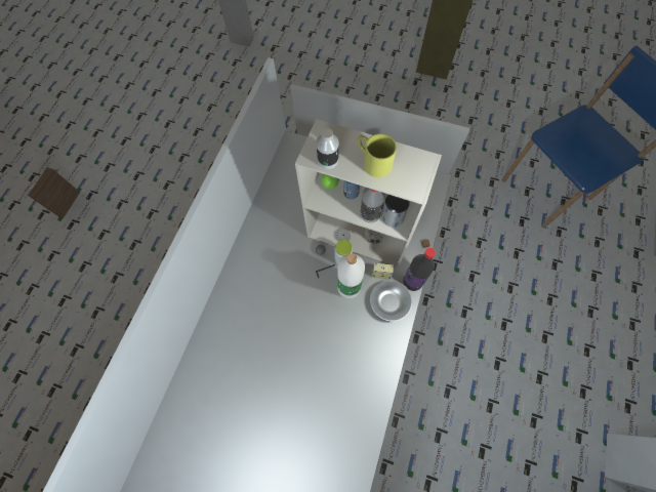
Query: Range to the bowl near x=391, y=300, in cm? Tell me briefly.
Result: The depth of the bowl near x=391, y=300 is 147 cm.
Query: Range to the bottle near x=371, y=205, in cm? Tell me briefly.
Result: The depth of the bottle near x=371, y=205 is 120 cm.
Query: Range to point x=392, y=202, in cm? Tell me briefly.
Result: The depth of point x=392, y=202 is 121 cm.
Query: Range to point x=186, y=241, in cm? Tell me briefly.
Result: The depth of point x=186, y=241 is 120 cm.
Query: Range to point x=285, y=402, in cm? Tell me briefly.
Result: The depth of point x=285, y=402 is 135 cm.
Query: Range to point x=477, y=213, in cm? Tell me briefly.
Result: The depth of point x=477, y=213 is 252 cm.
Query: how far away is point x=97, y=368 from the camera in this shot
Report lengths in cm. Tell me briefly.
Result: The scene depth at point x=97, y=368 is 221 cm.
